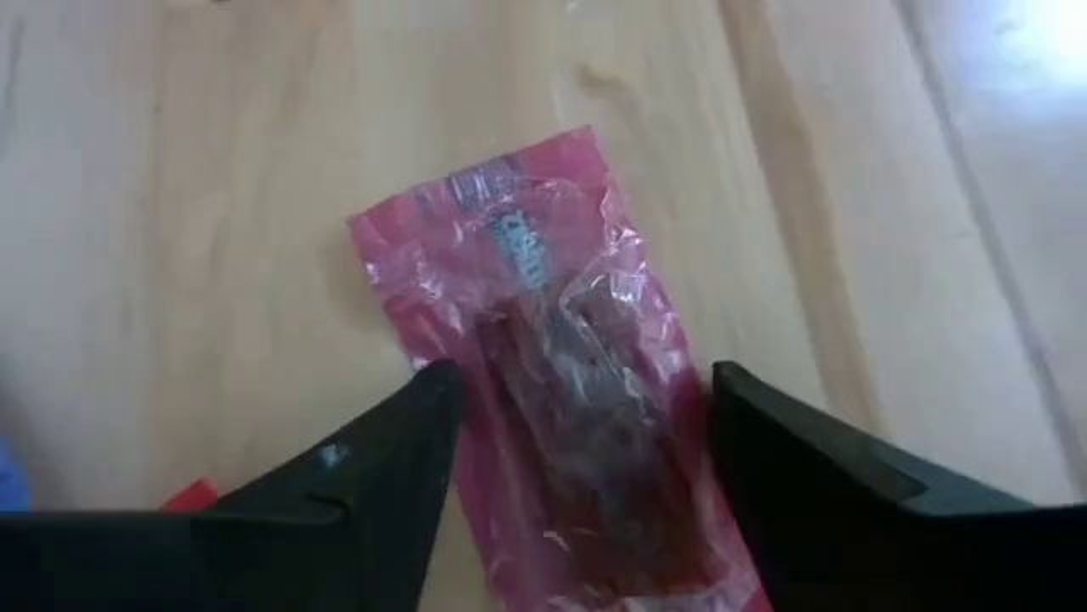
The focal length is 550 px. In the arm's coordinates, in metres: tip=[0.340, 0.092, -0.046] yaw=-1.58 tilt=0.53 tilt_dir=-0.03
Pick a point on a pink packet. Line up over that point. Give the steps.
Pink packet: pixel (561, 408)
Spot straight below the gripper: (592, 394)
Offset right in the image: about -0.007 m
Offset up in the image: about -0.002 m
Image right, in the arm's axes = (cos(yaw), sin(yaw)) = (cos(-1.58), sin(-1.58)) = (-0.009, -1.000)
Image up, in the arm's axes = (-sin(yaw), cos(yaw)) = (1.000, -0.009)
Move = offset right * image right + offset up * image up = -0.007 * (-0.009, -1.000) + (-0.002) * (1.000, -0.009) = (-0.002, 0.007) m
Target = tip + move = (0.340, 0.092) + (-0.002, 0.007) = (0.338, 0.099) m
Distance to move = sqrt((-0.002)^2 + 0.007^2) = 0.007 m
Lined up before the move (within 0.02 m)? 0.007 < 0.02, so yes
